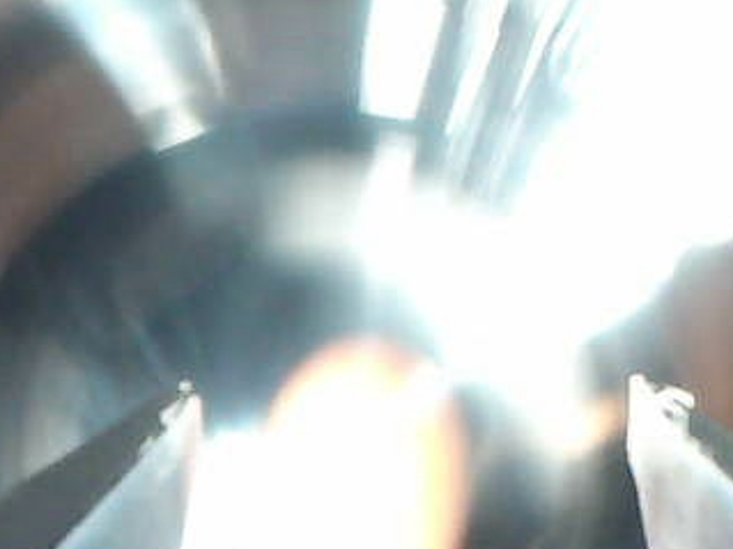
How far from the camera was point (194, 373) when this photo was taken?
0.258m

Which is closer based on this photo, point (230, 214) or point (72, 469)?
point (72, 469)

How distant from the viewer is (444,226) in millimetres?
265

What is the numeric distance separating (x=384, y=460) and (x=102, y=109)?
0.108m

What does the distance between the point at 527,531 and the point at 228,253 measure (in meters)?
0.101

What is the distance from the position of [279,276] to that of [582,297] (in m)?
0.077

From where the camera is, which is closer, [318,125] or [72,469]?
[72,469]

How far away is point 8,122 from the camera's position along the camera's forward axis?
239 mm

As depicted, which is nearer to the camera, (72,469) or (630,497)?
(72,469)

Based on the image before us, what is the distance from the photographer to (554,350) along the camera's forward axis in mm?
259

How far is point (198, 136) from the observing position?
0.265 metres

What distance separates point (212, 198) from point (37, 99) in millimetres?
49

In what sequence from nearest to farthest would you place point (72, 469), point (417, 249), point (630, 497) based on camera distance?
1. point (72, 469)
2. point (630, 497)
3. point (417, 249)

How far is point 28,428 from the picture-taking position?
9.87 inches

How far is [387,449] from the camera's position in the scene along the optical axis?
25.1cm

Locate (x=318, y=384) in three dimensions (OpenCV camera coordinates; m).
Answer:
(-0.012, 0.027, 0.257)

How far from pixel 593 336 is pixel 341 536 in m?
0.077

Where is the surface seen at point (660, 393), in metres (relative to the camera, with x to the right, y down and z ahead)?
(0.041, 0.017, 0.143)

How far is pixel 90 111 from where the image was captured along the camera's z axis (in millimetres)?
250

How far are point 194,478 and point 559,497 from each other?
0.153m

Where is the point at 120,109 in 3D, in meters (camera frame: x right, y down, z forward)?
(-0.059, -0.040, 0.253)

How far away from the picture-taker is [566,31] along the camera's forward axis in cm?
23.9

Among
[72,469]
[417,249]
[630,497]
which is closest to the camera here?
[72,469]
